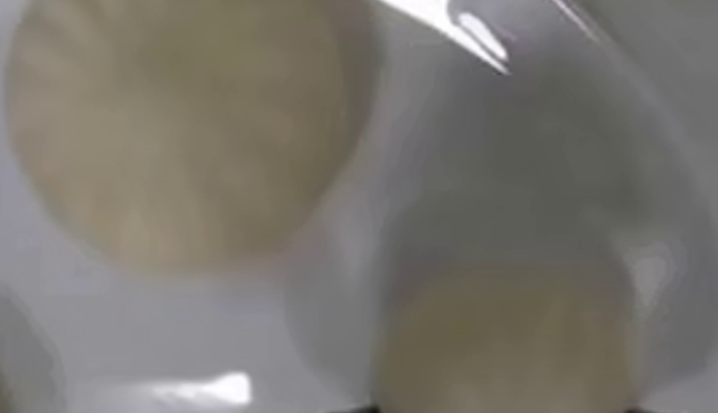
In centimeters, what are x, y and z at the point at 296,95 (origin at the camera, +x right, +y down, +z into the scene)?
(-1.4, -2.6, 21.2)

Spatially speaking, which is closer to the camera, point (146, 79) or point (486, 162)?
point (146, 79)

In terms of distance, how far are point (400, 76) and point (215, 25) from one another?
49 millimetres

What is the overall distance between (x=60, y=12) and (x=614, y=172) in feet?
0.46

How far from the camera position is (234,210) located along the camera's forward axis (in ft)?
0.70

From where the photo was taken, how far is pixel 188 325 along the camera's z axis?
9.34 inches

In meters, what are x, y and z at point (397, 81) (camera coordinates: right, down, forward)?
(0.011, -0.032, 0.231)

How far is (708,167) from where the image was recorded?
240 millimetres

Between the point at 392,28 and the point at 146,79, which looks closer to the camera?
the point at 146,79

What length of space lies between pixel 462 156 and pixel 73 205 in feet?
0.32

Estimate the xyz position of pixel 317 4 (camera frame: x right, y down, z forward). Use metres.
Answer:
(-0.009, -0.049, 0.217)

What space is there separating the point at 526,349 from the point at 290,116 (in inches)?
3.27

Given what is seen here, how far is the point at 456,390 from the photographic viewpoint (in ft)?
0.73

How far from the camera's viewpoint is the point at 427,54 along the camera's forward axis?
22.8 cm

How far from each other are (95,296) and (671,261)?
15.0cm

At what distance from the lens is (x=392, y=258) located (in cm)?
23.6

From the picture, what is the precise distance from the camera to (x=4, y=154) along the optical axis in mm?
235

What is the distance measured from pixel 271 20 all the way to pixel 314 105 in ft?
0.07

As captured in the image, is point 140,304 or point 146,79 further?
point 140,304

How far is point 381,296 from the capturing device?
0.24m

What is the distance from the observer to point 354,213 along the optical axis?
0.773 feet
